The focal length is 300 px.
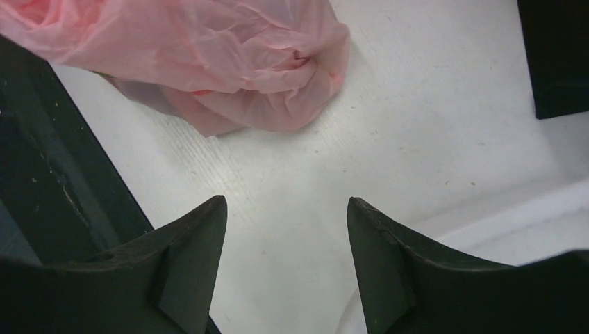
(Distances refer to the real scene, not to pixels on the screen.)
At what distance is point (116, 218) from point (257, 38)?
279 mm

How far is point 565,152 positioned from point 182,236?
1.389 feet

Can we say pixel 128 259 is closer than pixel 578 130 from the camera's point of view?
Yes

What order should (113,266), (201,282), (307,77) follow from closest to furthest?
(113,266)
(201,282)
(307,77)

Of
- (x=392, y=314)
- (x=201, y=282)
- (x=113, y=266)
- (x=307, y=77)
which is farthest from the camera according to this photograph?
(x=307, y=77)

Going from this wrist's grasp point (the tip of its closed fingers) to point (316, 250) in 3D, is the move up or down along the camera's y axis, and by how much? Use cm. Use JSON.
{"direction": "down", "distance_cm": 7.8}

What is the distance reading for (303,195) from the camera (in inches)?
13.59

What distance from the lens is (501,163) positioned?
0.339 metres

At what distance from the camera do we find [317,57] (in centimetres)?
25.4

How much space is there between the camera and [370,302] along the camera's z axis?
0.109 metres

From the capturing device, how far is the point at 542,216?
0.194 m

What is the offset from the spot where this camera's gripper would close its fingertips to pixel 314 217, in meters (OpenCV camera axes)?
(0.029, 0.040, 0.196)

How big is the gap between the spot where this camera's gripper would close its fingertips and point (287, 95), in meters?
0.121

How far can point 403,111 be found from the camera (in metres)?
0.342

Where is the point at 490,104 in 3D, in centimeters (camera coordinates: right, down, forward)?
(22.5, -7.1, 33.9)

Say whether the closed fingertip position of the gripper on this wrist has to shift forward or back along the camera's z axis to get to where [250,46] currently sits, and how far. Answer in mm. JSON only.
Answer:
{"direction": "forward", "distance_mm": 44}

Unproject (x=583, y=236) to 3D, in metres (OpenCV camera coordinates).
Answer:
(0.327, 0.079, 0.334)

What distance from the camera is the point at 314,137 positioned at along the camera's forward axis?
0.344 m

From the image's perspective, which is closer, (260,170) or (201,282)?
(201,282)

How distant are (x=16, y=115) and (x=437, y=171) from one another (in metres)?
0.495

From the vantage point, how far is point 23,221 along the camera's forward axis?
13.85 inches

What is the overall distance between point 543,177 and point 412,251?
0.362m

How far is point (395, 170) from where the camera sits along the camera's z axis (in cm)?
34.3

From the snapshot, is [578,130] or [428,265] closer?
[428,265]

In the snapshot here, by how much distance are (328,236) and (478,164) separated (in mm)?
190

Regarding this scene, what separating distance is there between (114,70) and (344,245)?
28.1 cm

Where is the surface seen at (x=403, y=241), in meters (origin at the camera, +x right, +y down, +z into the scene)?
(0.033, 0.022, 0.089)
